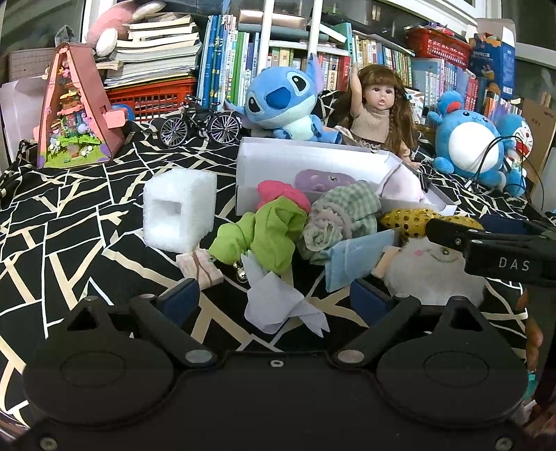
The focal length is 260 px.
camera depth of the blue alien plush - 0.45 m
pixel of the doll - column 375, row 107
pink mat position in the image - Can't see any pink mat
the small wrapped packet depth from viewpoint - 0.19 m
